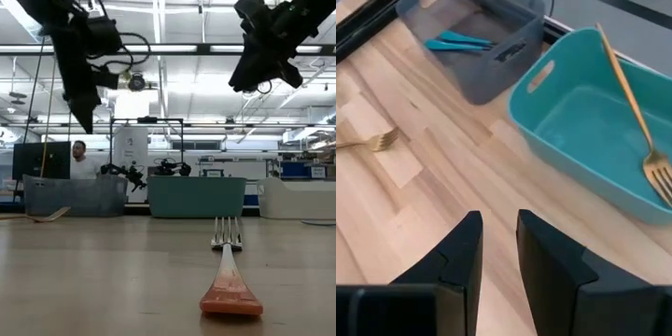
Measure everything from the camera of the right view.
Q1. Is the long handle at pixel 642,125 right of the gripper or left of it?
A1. right

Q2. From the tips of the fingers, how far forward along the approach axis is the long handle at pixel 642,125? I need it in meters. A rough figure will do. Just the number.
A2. 0.21

